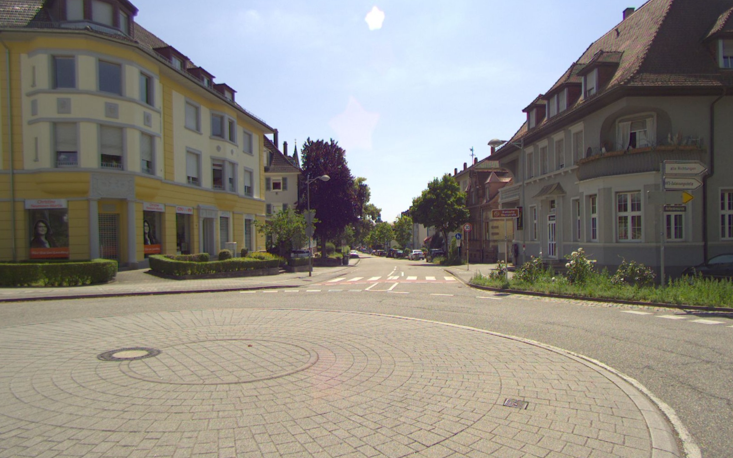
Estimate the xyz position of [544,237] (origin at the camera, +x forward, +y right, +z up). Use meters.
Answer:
(28.00, 11.03, -0.50)

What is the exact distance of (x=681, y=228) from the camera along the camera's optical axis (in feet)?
65.2

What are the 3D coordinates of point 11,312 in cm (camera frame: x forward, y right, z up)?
(967, -780, -177)

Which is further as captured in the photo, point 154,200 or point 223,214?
point 223,214

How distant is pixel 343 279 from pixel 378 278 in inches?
64.9

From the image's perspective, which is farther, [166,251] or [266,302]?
[166,251]

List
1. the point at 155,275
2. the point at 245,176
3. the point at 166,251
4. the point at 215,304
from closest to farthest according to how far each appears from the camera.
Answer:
1. the point at 215,304
2. the point at 155,275
3. the point at 166,251
4. the point at 245,176

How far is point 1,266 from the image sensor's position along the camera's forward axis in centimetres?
1541

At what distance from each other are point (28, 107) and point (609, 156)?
1066 inches

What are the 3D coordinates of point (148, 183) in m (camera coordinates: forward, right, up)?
(23.42, -11.49, 2.29)

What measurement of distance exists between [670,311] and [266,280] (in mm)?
14287

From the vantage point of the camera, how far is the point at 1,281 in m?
15.7

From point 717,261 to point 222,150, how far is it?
2822 centimetres

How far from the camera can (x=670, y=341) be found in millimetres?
7354

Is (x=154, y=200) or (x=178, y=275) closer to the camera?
(x=178, y=275)

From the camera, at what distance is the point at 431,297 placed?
12.9 m

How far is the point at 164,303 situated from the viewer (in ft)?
37.1

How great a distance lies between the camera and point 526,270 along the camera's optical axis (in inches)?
642

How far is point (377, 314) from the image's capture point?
32.7 ft

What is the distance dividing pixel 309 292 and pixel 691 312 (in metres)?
10.2

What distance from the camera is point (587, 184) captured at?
2184cm

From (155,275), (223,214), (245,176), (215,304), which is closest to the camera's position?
(215,304)

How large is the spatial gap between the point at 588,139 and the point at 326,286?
15.7 meters
